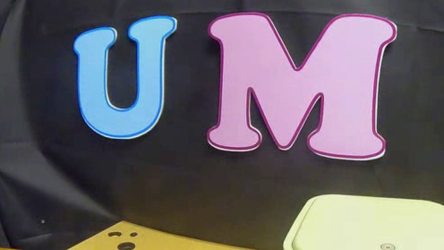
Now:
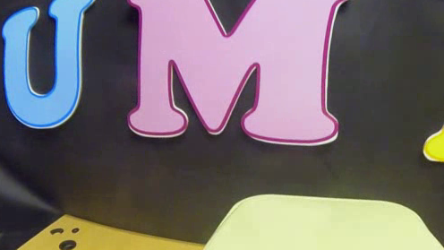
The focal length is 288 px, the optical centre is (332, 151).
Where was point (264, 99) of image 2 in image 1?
[326, 122]
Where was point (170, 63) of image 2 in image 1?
[249, 89]
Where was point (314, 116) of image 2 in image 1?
[366, 136]
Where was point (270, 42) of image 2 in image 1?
[332, 76]
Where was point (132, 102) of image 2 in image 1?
[213, 121]
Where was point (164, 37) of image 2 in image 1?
[243, 67]
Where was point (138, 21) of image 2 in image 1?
[219, 52]
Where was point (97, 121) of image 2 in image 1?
[173, 134]
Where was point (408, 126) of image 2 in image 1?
[442, 145]
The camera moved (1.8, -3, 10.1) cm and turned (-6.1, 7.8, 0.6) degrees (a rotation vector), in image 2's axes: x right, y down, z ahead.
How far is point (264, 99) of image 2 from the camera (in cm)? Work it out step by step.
Same point in image 1: (326, 122)
Lens distortion: too large to triangulate
Depth by eye ~ 39.7 cm
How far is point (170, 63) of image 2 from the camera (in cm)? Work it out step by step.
Same point in image 1: (249, 89)
Lens distortion: too large to triangulate
Depth by eye ~ 35.6 cm
